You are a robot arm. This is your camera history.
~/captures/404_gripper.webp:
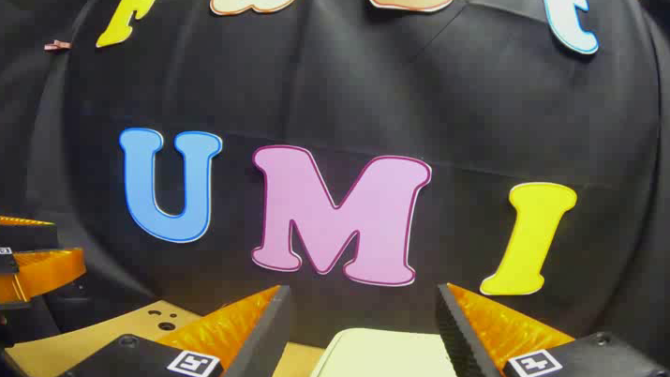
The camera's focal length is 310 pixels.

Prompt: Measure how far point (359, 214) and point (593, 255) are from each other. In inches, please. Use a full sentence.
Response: The estimated distance from point (593, 255) to point (359, 214) is 22.1 inches.

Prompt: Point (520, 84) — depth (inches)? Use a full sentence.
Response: Point (520, 84) has a depth from the camera of 18.6 inches.

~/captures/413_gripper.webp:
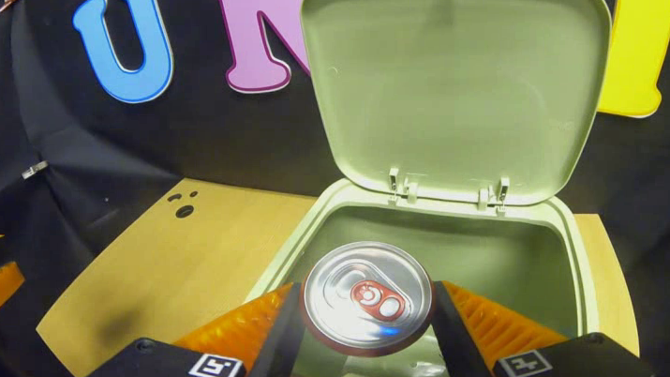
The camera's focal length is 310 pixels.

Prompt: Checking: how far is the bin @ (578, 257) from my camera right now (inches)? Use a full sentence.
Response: The bin @ (578, 257) sits 5.5 inches from the camera.

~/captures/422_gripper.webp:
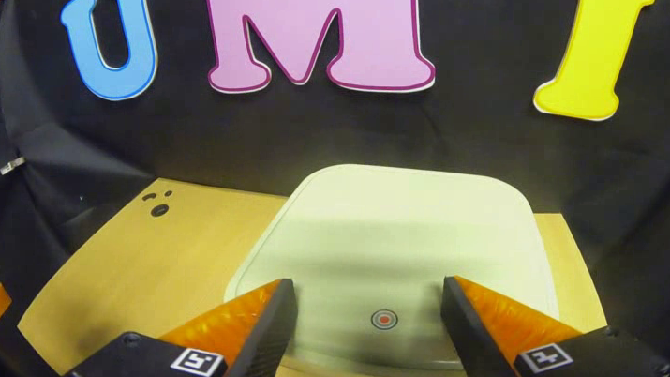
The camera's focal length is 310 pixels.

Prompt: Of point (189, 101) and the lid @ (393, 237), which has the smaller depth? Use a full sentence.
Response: Looking at point (189, 101) and the lid @ (393, 237), the camera sits closer to the lid @ (393, 237).

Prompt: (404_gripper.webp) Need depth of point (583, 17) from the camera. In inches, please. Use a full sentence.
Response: The estimated depth of point (583, 17) from the camera is 15.8 inches.

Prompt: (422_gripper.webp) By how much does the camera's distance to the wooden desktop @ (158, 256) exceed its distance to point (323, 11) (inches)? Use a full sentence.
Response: Along the optical axis, the wooden desktop @ (158, 256) is offset behind point (323, 11) by 10.1 inches.

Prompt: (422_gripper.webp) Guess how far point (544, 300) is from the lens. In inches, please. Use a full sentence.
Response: The z-distance from the camera to point (544, 300) is 5.3 inches.

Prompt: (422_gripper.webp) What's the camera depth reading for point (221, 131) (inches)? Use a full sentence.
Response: The image puts point (221, 131) at a depth of 21.6 inches.

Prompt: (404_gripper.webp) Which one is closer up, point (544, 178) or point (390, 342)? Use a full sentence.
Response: Between point (544, 178) and point (390, 342), the one that comes first in depth is point (390, 342).

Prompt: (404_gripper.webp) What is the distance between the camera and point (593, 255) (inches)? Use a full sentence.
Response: The range from the camera to point (593, 255) is 18.8 inches.

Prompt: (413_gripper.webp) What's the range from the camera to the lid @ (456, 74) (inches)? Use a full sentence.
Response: In camera coordinates, the lid @ (456, 74) has a depth of 6.3 inches.

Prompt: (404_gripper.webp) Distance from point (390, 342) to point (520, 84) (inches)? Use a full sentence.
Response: Measured in 3D, the distance from point (520, 84) to point (390, 342) is 23.0 inches.

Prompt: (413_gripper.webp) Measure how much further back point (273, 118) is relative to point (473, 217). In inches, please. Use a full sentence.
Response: The depth of point (273, 118) exceeds that of point (473, 217) by 10.3 inches.

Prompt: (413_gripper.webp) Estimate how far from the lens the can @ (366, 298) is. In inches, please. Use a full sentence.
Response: Measured from the camera, the can @ (366, 298) is 5.1 inches away.

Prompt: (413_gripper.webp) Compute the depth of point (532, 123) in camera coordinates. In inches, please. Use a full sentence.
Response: Judging by eye, point (532, 123) is 6.2 inches from the camera.

